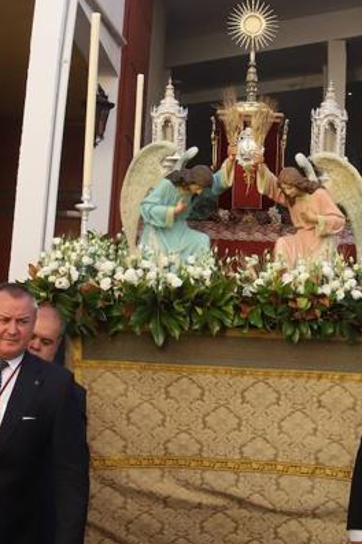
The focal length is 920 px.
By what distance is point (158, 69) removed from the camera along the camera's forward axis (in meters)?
15.5

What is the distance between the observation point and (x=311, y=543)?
176 inches

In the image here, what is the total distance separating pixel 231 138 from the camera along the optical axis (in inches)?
290

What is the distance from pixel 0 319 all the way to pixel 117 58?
8520 mm

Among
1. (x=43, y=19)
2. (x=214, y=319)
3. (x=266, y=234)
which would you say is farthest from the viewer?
(x=43, y=19)

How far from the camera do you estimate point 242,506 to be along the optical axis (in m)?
4.50

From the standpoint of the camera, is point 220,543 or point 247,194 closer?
point 220,543

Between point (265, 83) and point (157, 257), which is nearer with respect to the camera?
point (157, 257)

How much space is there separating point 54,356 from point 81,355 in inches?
5.3

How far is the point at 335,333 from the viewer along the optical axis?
4.42m

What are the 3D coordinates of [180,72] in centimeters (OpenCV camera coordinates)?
(-2, -386, 1752)

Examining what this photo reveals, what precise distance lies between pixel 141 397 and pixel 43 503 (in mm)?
1232

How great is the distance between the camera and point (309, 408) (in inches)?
176

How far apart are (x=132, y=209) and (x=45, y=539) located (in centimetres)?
286

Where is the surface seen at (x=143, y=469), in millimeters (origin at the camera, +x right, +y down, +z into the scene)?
(-176, 940, 4562)

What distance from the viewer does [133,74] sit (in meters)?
12.2

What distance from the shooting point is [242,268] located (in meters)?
5.11

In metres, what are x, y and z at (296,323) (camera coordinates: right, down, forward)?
(0.56, 0.24, 4.41)

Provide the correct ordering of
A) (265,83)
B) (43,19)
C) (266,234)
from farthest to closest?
(265,83) → (43,19) → (266,234)

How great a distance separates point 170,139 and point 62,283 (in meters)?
2.95

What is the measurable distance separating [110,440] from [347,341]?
1.24 metres

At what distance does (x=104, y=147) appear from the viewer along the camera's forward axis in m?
10.9

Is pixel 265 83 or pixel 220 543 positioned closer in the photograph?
pixel 220 543
